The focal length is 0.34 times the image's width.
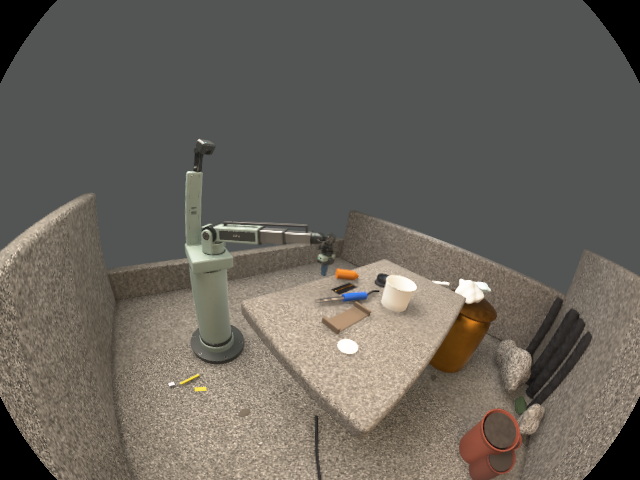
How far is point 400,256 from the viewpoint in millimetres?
2980

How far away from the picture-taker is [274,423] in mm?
1000

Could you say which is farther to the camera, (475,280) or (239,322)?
(475,280)

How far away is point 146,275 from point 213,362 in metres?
1.278

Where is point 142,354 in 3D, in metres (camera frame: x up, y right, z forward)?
(-0.938, -1.454, 1.151)

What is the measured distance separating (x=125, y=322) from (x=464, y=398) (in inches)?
125.28

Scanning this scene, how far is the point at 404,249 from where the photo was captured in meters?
2.922

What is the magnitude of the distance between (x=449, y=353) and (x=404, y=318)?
0.964m

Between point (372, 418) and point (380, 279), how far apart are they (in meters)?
0.984

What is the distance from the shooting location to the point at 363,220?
3418mm

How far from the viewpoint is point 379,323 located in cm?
102.8

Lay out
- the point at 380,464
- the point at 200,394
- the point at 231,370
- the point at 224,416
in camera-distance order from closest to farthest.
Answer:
the point at 380,464 → the point at 224,416 → the point at 200,394 → the point at 231,370

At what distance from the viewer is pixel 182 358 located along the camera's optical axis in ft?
4.232

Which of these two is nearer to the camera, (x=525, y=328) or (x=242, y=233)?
(x=242, y=233)

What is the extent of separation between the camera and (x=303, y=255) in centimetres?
329.0

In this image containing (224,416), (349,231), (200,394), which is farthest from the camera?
(349,231)

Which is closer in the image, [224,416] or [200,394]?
[224,416]

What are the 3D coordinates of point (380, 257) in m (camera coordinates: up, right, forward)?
(-0.272, 0.941, 3.244)

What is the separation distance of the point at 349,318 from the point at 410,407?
1040mm

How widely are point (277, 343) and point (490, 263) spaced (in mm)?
2550

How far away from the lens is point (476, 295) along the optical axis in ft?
4.702

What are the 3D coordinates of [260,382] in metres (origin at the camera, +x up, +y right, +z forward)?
(-1.053, -0.440, 1.303)

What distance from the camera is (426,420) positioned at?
1048 millimetres
